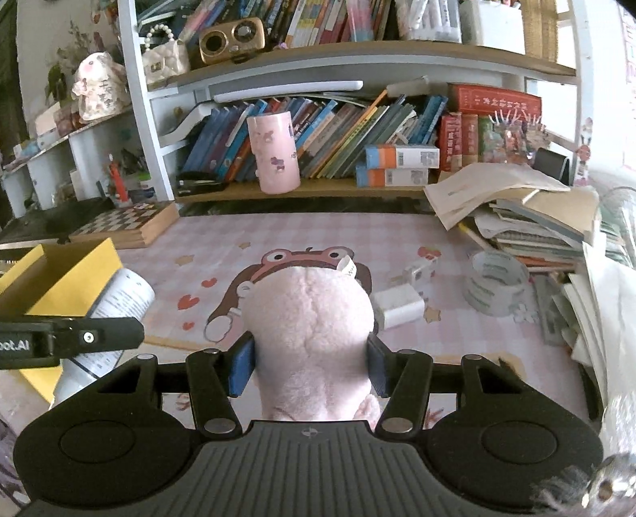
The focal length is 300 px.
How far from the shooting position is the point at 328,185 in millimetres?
616

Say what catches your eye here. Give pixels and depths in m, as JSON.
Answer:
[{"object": "can", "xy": [113, 312], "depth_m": 0.144}, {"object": "pale pink fuzzy plush toy", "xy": [313, 337], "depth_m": 0.118}]

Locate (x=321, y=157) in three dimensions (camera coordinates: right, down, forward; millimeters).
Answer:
(7, -218, 629)

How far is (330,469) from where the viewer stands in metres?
0.044

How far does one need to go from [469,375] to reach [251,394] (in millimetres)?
238

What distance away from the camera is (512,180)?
38.9cm

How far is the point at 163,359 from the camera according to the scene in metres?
0.303

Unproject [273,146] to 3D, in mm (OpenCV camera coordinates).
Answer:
(-86, -217, 550)

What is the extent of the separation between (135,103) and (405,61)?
1.968ft

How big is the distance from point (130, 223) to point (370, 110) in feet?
1.817

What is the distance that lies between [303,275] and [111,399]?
96 millimetres

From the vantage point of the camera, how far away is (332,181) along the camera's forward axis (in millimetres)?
636

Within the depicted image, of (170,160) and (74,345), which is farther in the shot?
(170,160)

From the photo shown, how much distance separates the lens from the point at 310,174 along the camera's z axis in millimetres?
649

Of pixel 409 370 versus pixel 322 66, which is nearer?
pixel 409 370

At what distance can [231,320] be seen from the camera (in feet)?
1.165

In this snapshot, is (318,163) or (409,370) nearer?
(409,370)

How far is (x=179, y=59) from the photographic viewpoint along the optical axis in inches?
19.21
